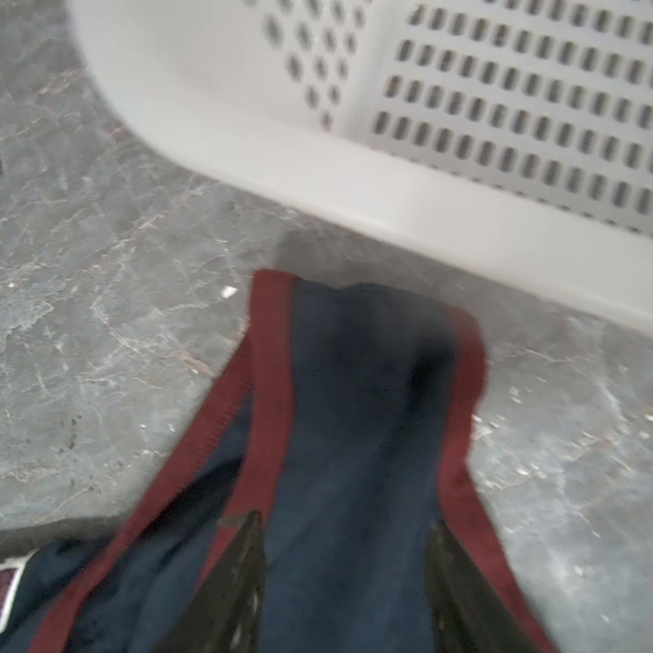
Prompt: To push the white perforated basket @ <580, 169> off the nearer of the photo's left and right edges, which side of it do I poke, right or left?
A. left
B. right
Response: A.

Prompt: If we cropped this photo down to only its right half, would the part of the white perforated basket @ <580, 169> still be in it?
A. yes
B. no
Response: A.

